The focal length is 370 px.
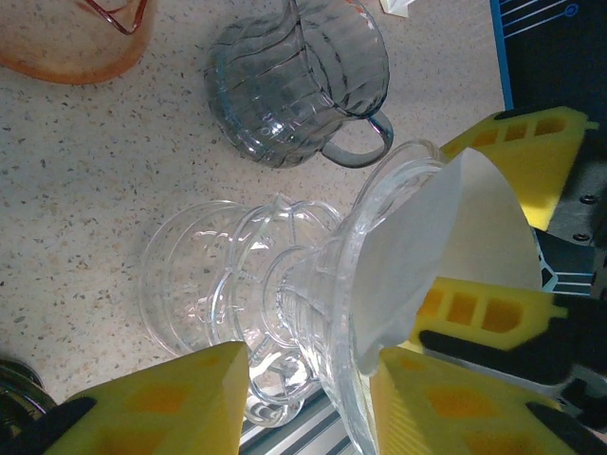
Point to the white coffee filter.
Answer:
(427, 257)

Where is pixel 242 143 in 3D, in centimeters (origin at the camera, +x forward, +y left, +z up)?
(25.2, 4.2, 5.7)

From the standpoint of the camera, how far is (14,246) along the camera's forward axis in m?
0.19

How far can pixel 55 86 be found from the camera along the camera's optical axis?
0.20 meters

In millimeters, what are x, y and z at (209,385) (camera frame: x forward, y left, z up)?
(68, 17, -29)

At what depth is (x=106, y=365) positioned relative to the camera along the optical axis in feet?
0.69

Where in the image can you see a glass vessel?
(191, 275)

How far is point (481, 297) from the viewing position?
112 millimetres

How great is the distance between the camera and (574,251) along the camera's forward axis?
62.8 centimetres

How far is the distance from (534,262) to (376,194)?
3.11 inches

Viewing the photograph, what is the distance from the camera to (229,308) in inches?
10.31

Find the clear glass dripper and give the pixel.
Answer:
(318, 285)

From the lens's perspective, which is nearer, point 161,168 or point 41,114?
point 41,114

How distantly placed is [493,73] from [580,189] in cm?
53.4

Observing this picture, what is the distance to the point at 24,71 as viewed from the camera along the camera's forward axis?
0.19m

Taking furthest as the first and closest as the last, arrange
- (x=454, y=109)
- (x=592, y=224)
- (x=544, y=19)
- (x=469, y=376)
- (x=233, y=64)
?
1. (x=544, y=19)
2. (x=454, y=109)
3. (x=233, y=64)
4. (x=592, y=224)
5. (x=469, y=376)

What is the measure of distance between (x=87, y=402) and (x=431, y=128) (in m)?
0.46

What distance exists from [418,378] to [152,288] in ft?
0.65

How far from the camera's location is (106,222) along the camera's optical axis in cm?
21.5

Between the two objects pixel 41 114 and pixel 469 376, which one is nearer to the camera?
pixel 469 376
